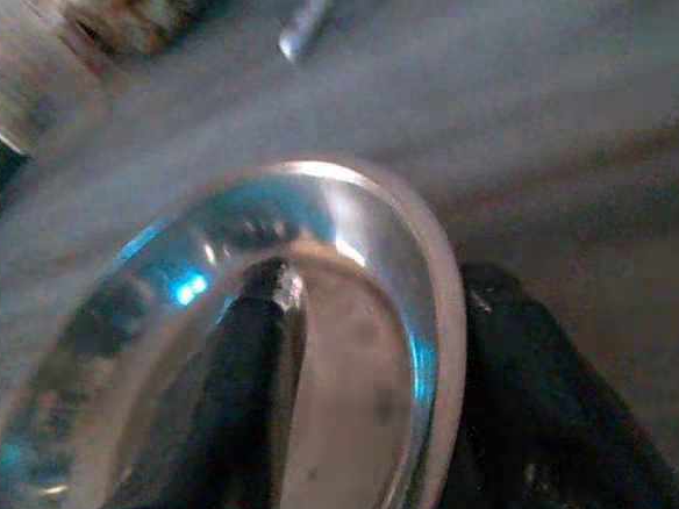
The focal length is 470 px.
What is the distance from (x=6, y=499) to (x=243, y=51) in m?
0.264

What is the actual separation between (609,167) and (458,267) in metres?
0.058

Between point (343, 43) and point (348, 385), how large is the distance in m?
0.183

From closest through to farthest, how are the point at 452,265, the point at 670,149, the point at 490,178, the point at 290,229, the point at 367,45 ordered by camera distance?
1. the point at 452,265
2. the point at 670,149
3. the point at 490,178
4. the point at 290,229
5. the point at 367,45

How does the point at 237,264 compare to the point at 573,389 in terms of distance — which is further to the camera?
the point at 237,264

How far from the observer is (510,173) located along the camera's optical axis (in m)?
0.137

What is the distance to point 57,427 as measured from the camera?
16.5cm

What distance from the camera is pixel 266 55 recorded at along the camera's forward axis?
0.923 ft

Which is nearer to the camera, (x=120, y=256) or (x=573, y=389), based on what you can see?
(x=573, y=389)

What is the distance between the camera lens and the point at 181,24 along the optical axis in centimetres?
37.5

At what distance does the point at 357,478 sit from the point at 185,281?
0.105 meters

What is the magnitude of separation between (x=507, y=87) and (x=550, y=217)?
6.2 cm

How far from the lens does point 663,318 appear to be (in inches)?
3.68

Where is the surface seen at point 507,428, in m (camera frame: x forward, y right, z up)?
(0.063, 0.022, -0.023)

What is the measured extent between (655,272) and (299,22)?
23.4 centimetres

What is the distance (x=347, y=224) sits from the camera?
0.483 feet

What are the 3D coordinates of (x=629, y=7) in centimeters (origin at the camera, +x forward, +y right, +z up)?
(15.8, 9.7, 8.2)

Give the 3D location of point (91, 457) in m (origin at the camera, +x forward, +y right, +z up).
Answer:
(0.161, -0.085, -0.070)

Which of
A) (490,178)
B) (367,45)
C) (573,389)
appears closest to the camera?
(573,389)

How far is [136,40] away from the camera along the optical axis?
36.9 cm

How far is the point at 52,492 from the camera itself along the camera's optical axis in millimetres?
153

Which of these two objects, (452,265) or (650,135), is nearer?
(452,265)

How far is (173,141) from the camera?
0.271 meters
